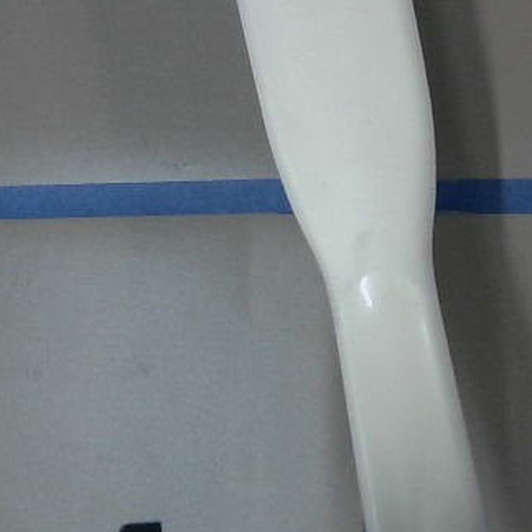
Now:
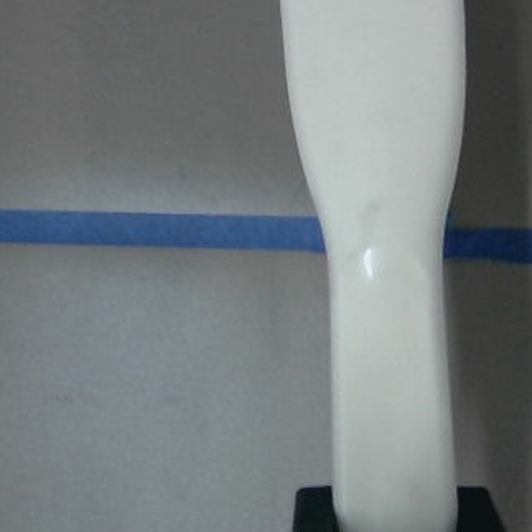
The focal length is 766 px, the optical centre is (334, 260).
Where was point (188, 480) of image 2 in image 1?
[161, 447]
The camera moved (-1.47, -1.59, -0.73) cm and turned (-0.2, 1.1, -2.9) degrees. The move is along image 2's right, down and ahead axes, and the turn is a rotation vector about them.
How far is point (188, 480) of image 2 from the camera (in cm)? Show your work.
Same point in image 1: (161, 447)
Lens distortion: small
Without the rotation = (161, 447) rotated by (0.2, -1.1, 2.9) degrees = (136, 436)
Shift in x = 136 - 188 = -52 px
Pixels from centre = 136 - 334 = -198 px
Depth = (focal length * move right - pixels from centre * move ahead) / shift = (766 * (-1.47) - (-198) * (-0.73)) / (-52) = (-1126.02 - 144.54) / (-52) = -1270.56 / (-52) = 24.4 cm
